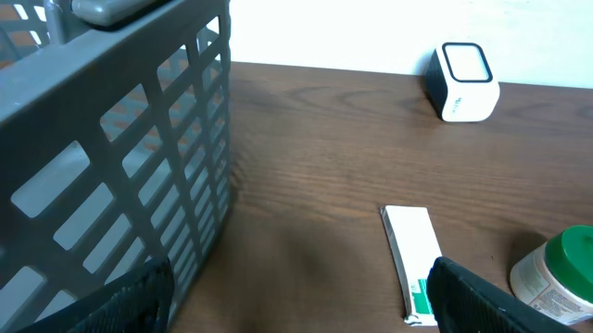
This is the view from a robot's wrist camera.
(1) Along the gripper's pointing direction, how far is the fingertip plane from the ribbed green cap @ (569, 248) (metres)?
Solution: Looks like 0.129m.
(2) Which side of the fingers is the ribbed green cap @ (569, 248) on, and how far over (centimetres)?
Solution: About 23.3cm right, I think.
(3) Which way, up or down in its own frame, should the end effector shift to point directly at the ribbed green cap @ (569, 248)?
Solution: It's down.
